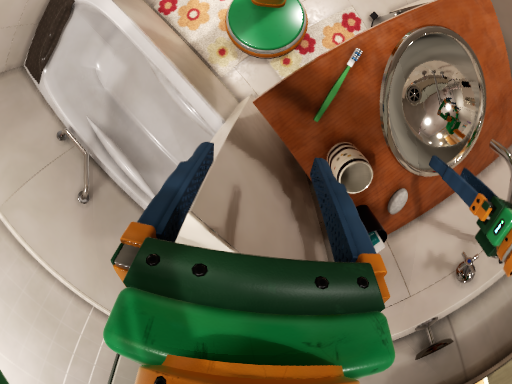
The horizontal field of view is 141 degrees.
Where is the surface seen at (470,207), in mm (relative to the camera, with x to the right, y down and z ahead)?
(232, 17, 138)

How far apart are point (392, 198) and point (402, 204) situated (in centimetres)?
3.5

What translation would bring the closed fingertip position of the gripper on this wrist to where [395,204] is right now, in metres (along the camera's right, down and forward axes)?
(0.366, 0.060, 0.302)

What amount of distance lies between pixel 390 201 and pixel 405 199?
4.4 cm

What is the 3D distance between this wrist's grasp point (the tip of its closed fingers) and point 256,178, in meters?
0.327

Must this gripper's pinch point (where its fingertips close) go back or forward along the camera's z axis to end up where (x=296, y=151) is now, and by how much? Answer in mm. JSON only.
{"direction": "forward", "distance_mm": 272}

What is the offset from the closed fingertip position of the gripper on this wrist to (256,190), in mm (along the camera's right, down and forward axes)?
(-5, 24, 291)

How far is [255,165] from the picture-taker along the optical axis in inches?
20.97

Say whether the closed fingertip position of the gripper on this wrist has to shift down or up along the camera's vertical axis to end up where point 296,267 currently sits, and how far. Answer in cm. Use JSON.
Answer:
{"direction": "down", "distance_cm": 5.1}

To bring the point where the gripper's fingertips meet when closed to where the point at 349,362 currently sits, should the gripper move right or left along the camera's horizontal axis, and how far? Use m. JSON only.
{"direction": "right", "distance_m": 0.017}

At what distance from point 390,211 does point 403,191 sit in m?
0.068

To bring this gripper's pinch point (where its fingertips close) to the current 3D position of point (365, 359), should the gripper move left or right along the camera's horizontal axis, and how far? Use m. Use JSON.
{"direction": "right", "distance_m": 0.022}

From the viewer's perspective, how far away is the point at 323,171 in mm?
143

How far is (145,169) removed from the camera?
1.109 meters

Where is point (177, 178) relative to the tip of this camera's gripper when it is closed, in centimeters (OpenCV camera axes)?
(-5.0, 1.9, -5.5)

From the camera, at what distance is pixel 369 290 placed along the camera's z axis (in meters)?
0.055

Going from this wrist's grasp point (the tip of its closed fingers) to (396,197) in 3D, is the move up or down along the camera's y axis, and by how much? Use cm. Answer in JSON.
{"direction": "down", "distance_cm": 4.1}

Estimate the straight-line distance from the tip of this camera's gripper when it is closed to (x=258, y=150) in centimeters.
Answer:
46.7

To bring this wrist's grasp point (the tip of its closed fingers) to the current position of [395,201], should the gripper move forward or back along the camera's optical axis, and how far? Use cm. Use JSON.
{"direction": "forward", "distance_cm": 30.0}

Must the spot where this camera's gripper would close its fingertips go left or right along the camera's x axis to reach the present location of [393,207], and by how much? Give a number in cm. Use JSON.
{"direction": "right", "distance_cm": 36.4}
